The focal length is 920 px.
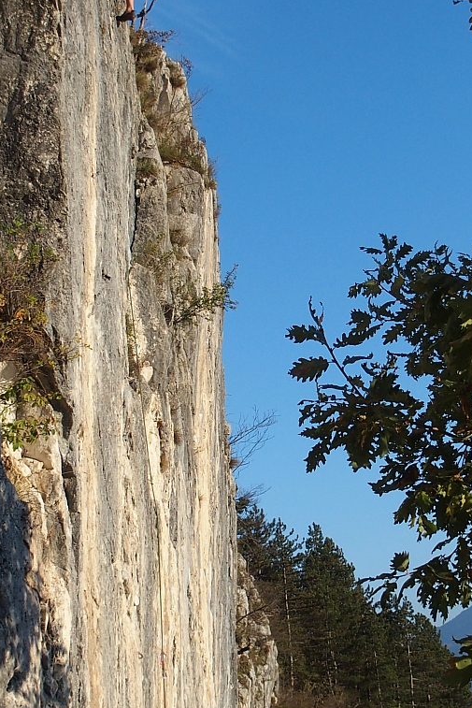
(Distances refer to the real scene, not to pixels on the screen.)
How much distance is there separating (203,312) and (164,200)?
8.53ft

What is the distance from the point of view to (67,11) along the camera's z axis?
9668mm

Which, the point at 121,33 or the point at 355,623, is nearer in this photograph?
the point at 121,33

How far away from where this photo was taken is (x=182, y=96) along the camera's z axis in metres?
17.2

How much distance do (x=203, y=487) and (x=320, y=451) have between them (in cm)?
1205

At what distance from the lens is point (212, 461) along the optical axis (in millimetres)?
17586

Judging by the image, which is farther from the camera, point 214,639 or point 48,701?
point 214,639

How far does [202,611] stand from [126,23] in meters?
9.37

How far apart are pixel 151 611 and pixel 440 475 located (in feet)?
28.2

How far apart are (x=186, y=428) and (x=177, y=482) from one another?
4.46ft

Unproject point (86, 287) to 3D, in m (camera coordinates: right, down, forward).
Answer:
(-1.55, -0.70, 9.74)

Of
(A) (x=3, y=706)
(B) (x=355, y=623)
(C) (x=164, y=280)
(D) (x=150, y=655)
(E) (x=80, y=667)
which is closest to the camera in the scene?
(A) (x=3, y=706)

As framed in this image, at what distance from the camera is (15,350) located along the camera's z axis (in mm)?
8385

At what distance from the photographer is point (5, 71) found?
9.15 meters

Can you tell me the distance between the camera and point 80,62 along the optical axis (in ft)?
33.0

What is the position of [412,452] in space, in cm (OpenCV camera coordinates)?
(81, 45, 418)

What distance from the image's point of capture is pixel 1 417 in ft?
26.3

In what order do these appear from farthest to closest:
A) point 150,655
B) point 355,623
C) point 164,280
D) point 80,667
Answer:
point 355,623 > point 164,280 > point 150,655 > point 80,667

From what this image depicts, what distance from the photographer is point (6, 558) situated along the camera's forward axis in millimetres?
6534

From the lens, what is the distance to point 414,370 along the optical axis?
4193 mm

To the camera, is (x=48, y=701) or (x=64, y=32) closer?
(x=48, y=701)

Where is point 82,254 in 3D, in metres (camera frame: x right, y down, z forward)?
(-1.58, -1.04, 9.67)

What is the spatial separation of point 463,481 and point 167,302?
10.9 metres
